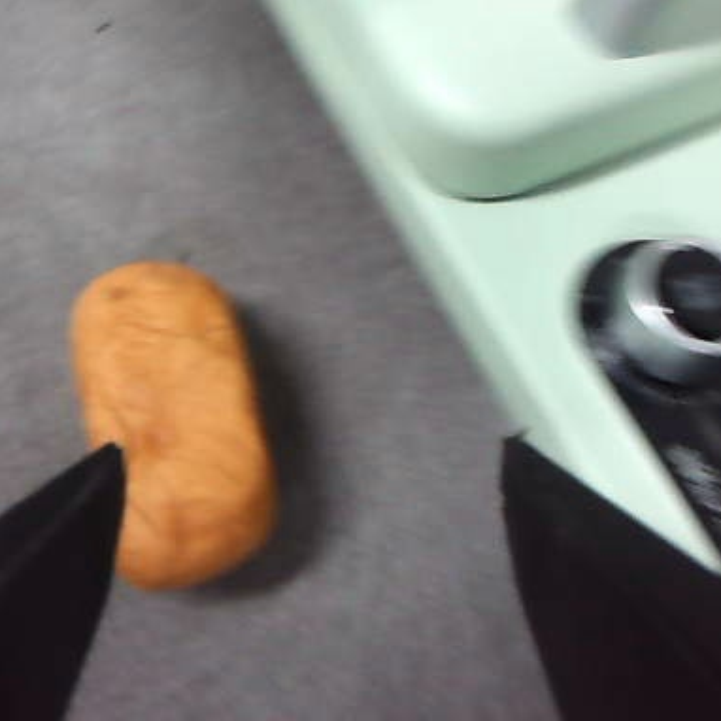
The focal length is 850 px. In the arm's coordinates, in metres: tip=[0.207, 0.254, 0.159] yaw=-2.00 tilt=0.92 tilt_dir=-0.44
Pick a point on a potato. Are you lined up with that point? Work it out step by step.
Potato: at (155, 335)
Going straight down, the gripper lands at: (302, 625)
Error right in the image ≈ -0.042 m
Error up in the image ≈ 0.065 m
Image right, in the arm's axes = (cos(yaw), sin(yaw)) = (cos(-2.00), sin(-2.00)) = (-0.416, -0.909)
Image up, in the arm's axes = (-sin(yaw), cos(yaw)) = (0.909, -0.416)
Move = error right × image right + error up × image up = -0.042 × (-0.416, -0.909) + 0.065 × (0.909, -0.416) = (0.077, 0.011) m
Goal = tip + move = (0.207, 0.254) + (0.077, 0.011) = (0.284, 0.265) m
Distance to move = √(0.077² + 0.011²) = 0.078 m
Lined up (within 0.02 m)? 0.078 ≥ 0.02, so no
